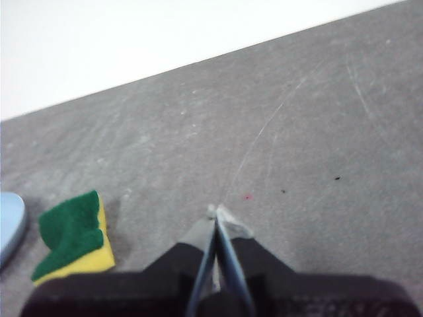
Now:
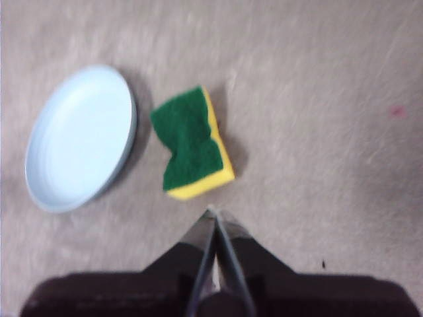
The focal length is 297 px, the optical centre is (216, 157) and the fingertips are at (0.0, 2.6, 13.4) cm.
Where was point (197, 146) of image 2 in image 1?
[81, 232]
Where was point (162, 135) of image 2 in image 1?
[46, 232]
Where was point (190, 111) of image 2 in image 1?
[81, 208]
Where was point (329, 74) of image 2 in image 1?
[202, 182]
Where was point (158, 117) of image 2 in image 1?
[48, 216]
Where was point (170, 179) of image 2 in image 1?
[43, 267]
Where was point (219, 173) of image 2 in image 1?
[98, 251]
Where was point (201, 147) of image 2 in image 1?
[85, 233]
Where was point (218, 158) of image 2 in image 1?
[100, 238]
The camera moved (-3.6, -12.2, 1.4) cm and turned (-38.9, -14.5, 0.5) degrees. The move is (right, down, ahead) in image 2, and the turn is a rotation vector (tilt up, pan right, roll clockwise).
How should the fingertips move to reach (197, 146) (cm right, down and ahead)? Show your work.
Match in image 1: (81, 232)
Lens distortion: small
With the camera's turn undone = (81, 232) rotated by (38.9, 14.5, -0.5) degrees = (160, 22)
Parallax in y = 22 - 146 = -124 px
Pixels from centre = 22 - 157 = -135 px
Depth = (focal length · move down - pixels from centre · move ahead) / parallax = (297 · (-12.2) - (-135) · 1.4) / (-124) = (-3623.4 - (-189)) / (-124) = -3434.4 / (-124) = 27.7 cm
Right of the camera = (x - centre x) · depth / focal length = (197 - 216) · 27.7 / 297 = -1.8 cm
Down from the camera = (y - centre y) · depth / focal length = (146 - 157) · 27.7 / 297 = -1.0 cm
Offset = (right, down, depth) - fingertips = (-1.8, -1.0, 27.7) - (0.0, 2.6, 13.4) = (-1.8, -3.6, 14.3) cm
Between the fingers? no
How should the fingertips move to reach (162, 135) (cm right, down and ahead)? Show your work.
Match in image 1: (46, 232)
Lens distortion: small
With the camera's turn undone = (46, 232) rotated by (38.9, 14.5, -0.5) degrees = (129, 23)
Parallax in y = 23 - 135 = -112 px
Pixels from centre = 23 - 157 = -134 px
Depth = (focal length · move down - pixels from centre · move ahead) / parallax = (297 · (-12.2) - (-134) · 1.4) / (-112) = (-3623.4 - (-187.6)) / (-112) = -3435.8 / (-112) = 30.7 cm
Right of the camera = (x - centre x) · depth / focal length = (162 - 216) · 30.7 / 297 = -5.6 cm
Down from the camera = (y - centre y) · depth / focal length = (135 - 157) · 30.7 / 297 = -2.3 cm
Offset = (right, down, depth) - fingertips = (-5.6, -2.3, 30.7) - (0.0, 2.6, 13.4) = (-5.6, -4.9, 17.3) cm
Between the fingers? no
